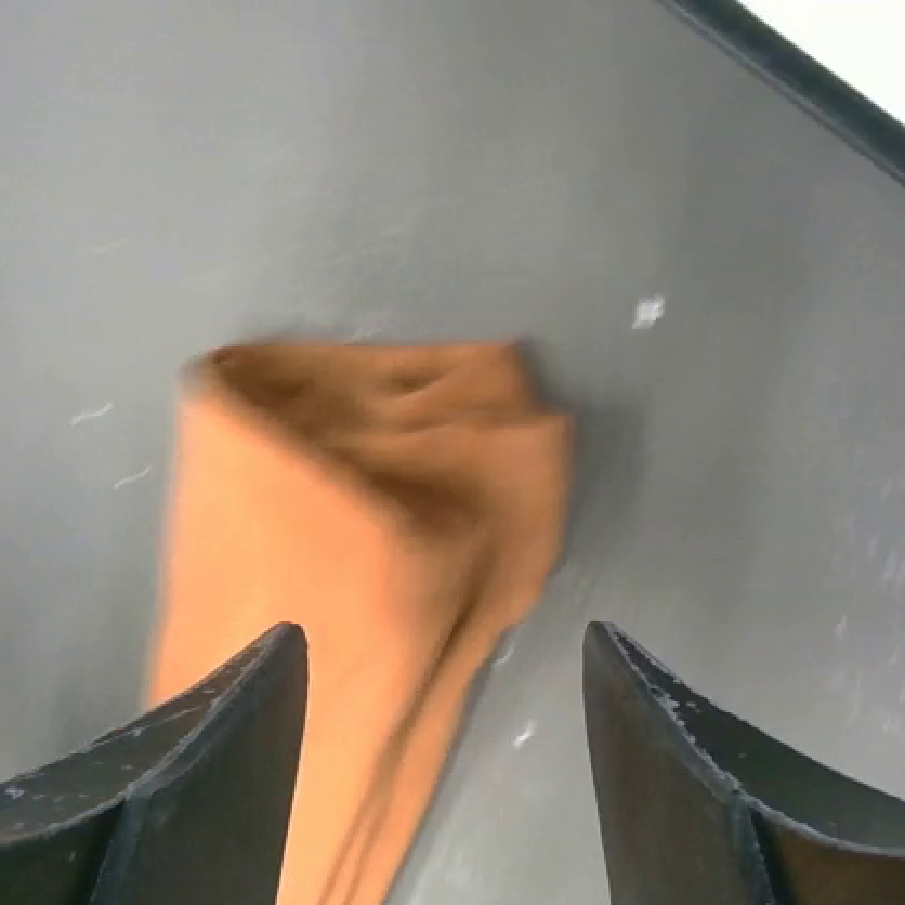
lateral gap to the tan cloth at 371,492: 16 mm to the left
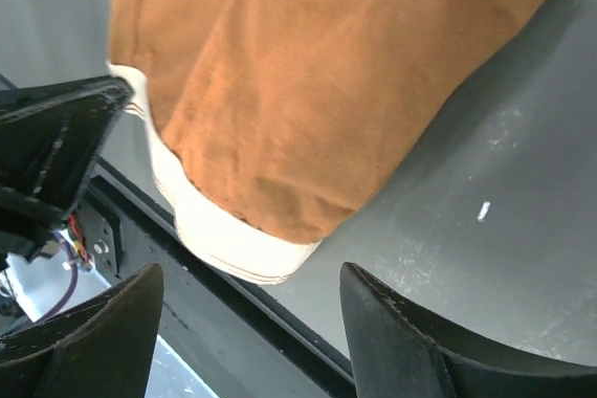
lateral gap to the tan cloth at 300,74: 16 mm to the right
